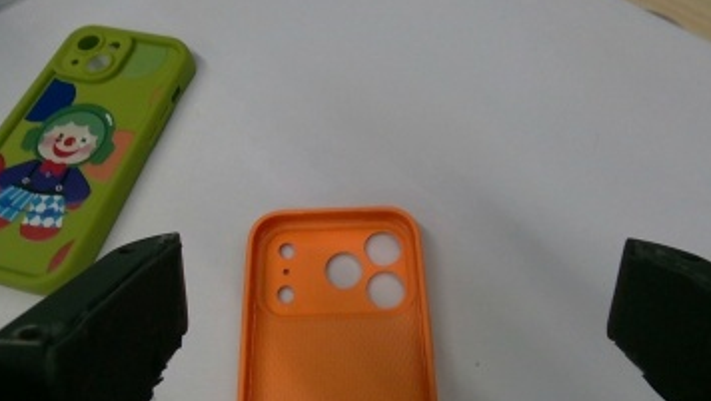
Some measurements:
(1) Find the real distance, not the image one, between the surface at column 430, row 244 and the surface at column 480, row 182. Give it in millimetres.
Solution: Around 41 mm, point to point.
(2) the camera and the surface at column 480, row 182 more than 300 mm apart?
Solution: No
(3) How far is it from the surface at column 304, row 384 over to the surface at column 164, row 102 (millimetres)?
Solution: ~160 mm
